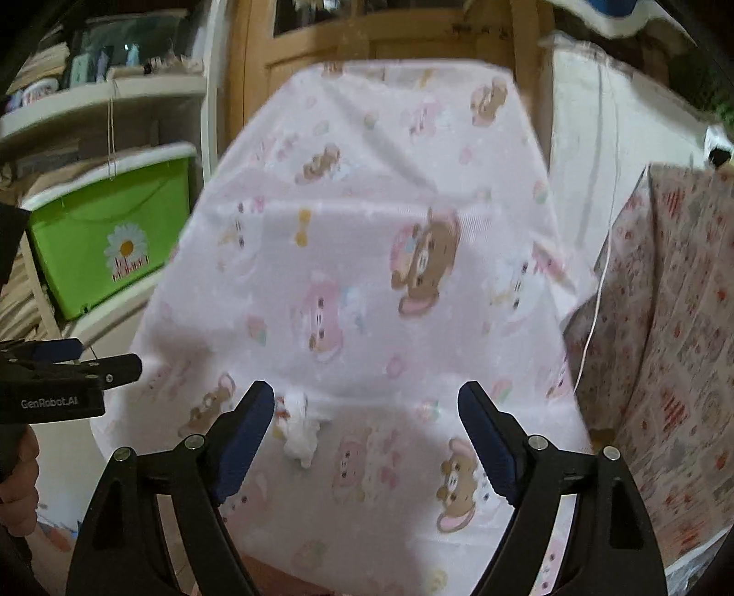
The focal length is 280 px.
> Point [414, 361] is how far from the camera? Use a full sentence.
Seen from the camera, point [414, 361] lies at a depth of 26.1 centimeters.
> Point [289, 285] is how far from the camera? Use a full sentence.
Seen from the camera, point [289, 285] lies at a depth of 25.6 centimeters.
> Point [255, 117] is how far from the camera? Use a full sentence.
Seen from the camera, point [255, 117] lies at a depth of 34.6 centimeters.
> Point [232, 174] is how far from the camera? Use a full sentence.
Seen from the camera, point [232, 174] lies at a depth of 33.0 centimeters.
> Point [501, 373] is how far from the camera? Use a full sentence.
Seen from the camera, point [501, 373] lies at a depth of 25.5 centimeters.
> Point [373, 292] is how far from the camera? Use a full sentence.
Seen from the camera, point [373, 292] lies at a depth of 23.9 centimeters.
